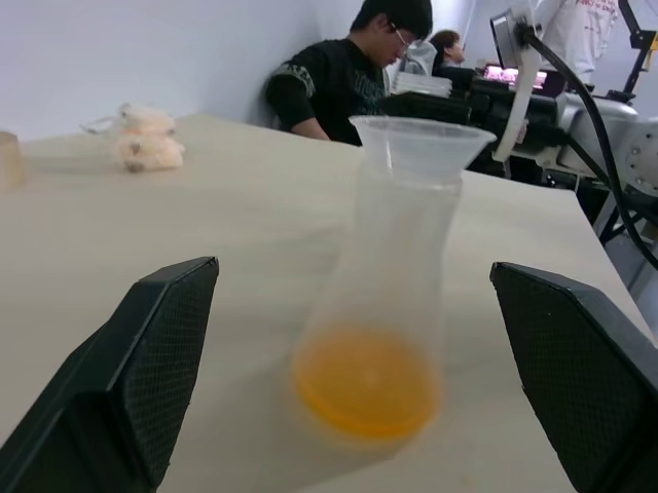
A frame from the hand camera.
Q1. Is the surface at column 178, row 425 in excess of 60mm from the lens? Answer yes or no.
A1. Yes.

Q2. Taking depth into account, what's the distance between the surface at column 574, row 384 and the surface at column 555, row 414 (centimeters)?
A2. Roughly 0.9cm in a straight line.

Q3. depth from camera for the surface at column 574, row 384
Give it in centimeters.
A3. Maybe 6.9cm.

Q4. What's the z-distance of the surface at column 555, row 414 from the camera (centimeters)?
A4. I'd say 7.4cm.

